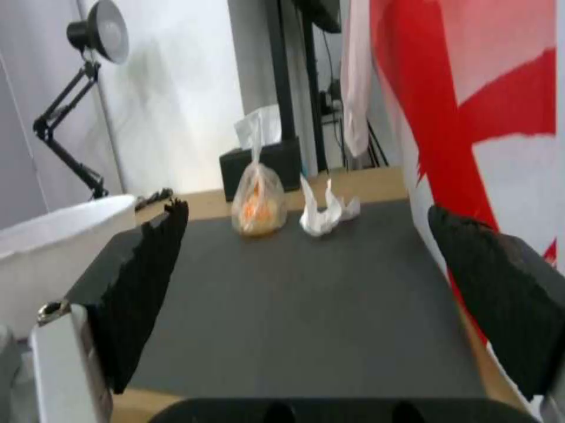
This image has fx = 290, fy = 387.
> So which is further, the spot at pixel 547,188 or the spot at pixel 50,155?
spot at pixel 50,155
> Need the closer of the spot at pixel 362,141 and the spot at pixel 152,120 to the camera.
spot at pixel 362,141
> what is distance of the spot at pixel 431,174 to the camera
I need it in metres. Digits only.
0.215
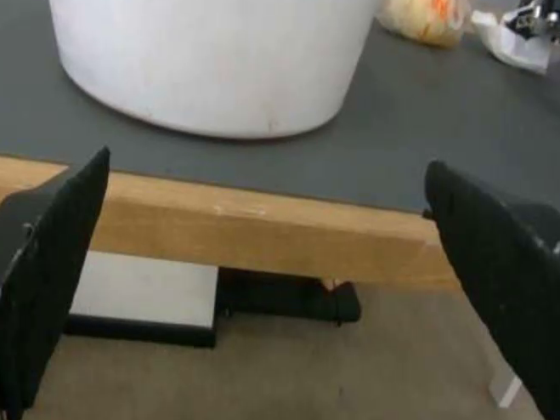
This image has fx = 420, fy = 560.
> So which is further, the spot at pixel 444,211 or the spot at pixel 58,298?
spot at pixel 444,211
> Need the closer of the spot at pixel 60,391 and the spot at pixel 340,91 to the camera.
spot at pixel 340,91
> what is distance of the spot at pixel 173,337 to the camera
I need it in metres. Digits only.
1.112
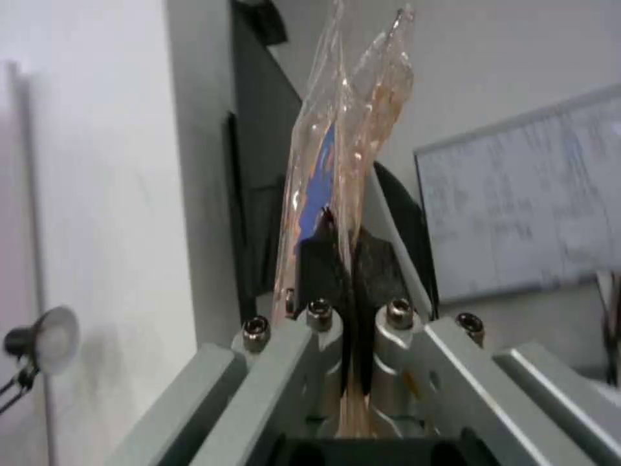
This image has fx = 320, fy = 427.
> So which is further, the spot at pixel 580,210 or the spot at pixel 78,231?
spot at pixel 580,210
> Need the closer of the spot at pixel 466,264 and the spot at pixel 141,164 to the camera.
spot at pixel 141,164
> what is distance of the spot at pixel 594,169 to the camera
I need it in metres. Digits only.
2.301
